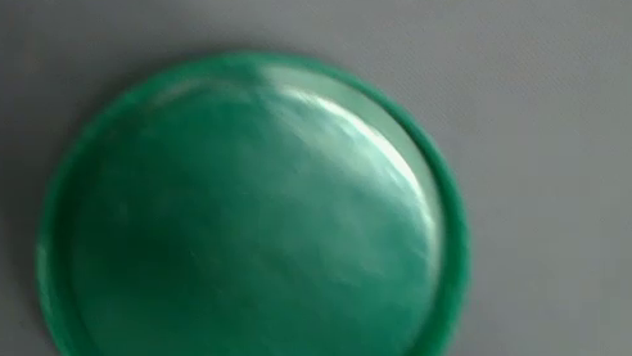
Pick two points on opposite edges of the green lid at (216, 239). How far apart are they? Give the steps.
Physical span: about 8.7 cm
Opposite edges: (38, 247), (466, 229)
Span in pixels = sqrt((466 - 38)^2 + (247 - 229)^2) = 428 px
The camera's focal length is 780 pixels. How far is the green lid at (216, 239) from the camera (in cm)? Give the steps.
Distance = focal length * physical span / span in pixels = 780 * 8.7 / 428 = 15.9 cm
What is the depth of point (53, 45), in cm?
14.8
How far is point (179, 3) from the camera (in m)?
0.146
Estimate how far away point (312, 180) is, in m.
0.155
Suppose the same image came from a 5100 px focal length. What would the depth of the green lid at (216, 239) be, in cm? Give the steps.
Distance = focal length * physical span / span in pixels = 5100 * 8.7 / 428 = 103.7 cm
